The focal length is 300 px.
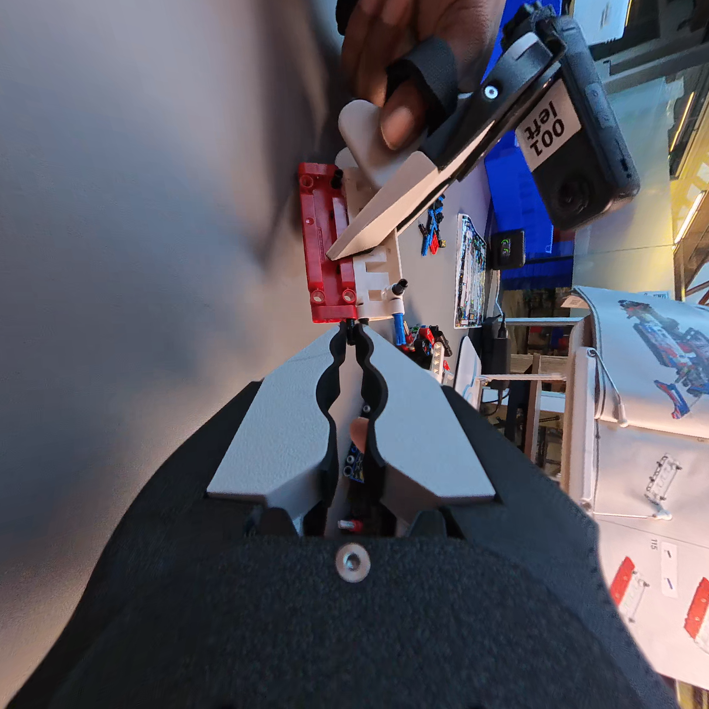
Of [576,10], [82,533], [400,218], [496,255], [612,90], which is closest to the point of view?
[82,533]

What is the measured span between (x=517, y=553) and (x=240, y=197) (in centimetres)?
16.2

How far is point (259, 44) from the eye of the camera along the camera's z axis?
5.60 inches

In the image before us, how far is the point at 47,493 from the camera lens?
91 millimetres

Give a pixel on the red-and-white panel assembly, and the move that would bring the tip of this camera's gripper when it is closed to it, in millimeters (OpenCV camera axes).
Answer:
(337, 264), offset (-9, -33, 6)

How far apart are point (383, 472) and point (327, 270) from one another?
0.114 metres

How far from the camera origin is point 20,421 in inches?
3.36

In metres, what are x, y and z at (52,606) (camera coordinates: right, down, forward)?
(-0.094, 0.079, 0.093)

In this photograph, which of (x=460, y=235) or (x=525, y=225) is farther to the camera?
(x=525, y=225)

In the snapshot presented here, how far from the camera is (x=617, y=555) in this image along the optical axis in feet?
1.114

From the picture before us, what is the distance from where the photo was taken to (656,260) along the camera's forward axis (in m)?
3.559

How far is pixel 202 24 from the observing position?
0.120 metres

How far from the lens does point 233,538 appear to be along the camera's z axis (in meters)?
0.056

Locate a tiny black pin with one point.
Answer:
[350, 331]

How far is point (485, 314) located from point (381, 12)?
1.792 ft

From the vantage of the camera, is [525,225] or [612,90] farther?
[612,90]

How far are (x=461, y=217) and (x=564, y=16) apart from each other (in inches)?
10.11

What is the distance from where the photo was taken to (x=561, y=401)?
10.908ft

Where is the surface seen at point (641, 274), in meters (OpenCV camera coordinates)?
(3.465, -0.971, 3.595)
